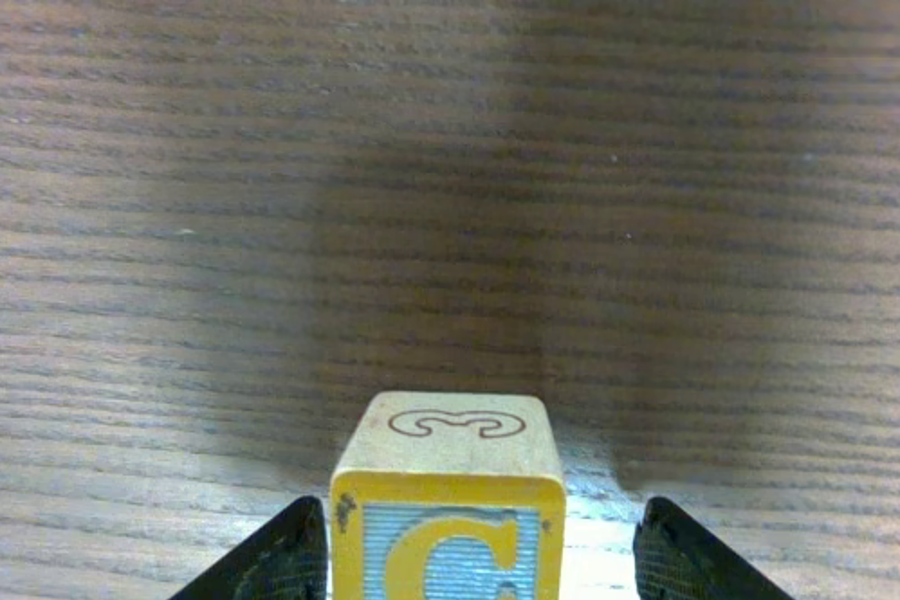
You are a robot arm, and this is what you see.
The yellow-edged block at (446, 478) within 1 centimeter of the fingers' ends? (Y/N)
N.
